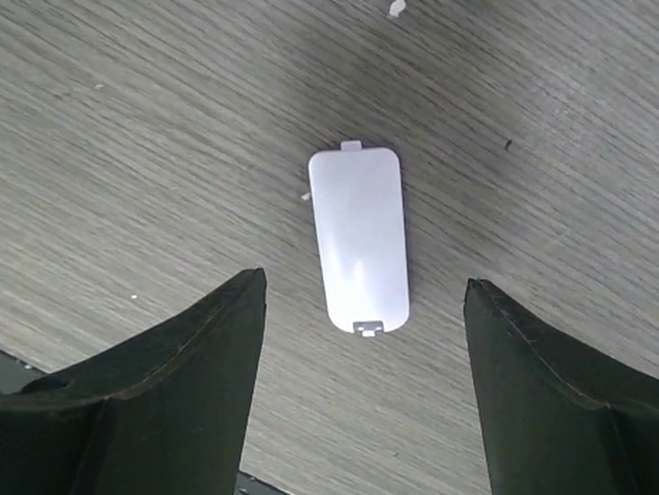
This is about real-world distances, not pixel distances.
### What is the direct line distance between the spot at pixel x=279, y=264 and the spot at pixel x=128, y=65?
7.6 cm.

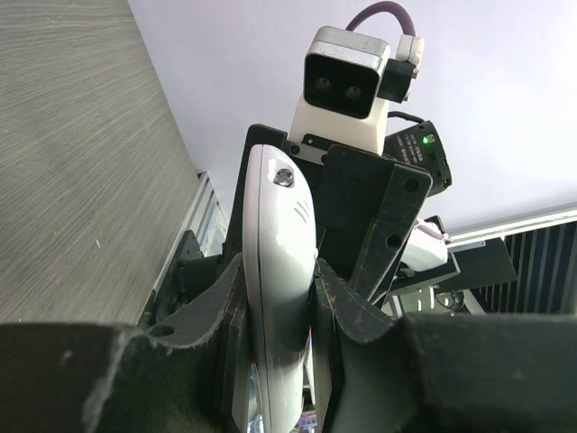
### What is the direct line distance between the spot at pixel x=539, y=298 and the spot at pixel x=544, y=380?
346.3 cm.

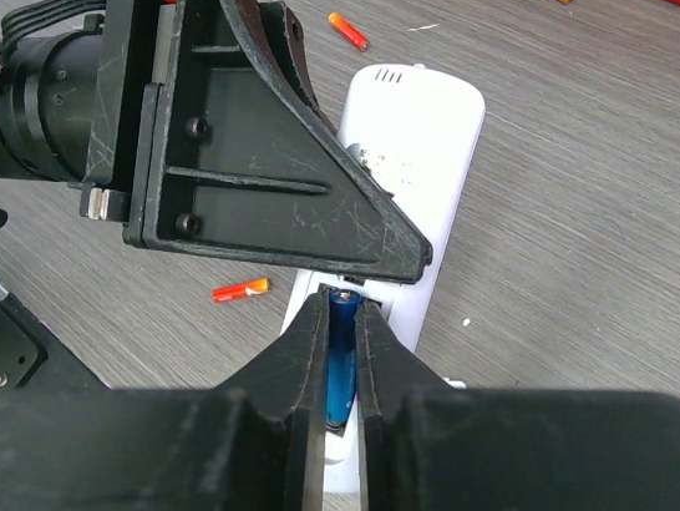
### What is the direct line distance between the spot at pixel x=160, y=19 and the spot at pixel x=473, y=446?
16.1 cm.

